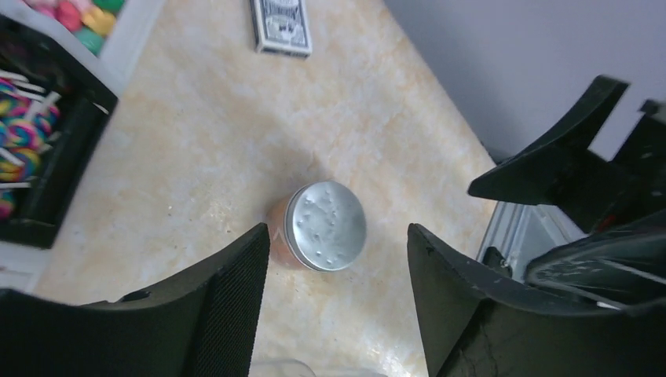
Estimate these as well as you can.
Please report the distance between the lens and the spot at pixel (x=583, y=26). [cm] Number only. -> 45.9
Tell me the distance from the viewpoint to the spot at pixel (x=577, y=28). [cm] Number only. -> 46.4
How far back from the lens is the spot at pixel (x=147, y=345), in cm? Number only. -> 5.4
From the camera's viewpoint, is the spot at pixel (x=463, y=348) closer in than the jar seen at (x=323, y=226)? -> Yes
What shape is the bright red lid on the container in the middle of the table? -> The lid is round, but it is silver rather than bright red.
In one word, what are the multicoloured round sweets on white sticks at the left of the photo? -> Lollipops
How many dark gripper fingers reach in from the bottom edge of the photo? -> Two
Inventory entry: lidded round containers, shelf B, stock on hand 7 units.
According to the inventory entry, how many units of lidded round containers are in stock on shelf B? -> The entry lists 7 units in stock.
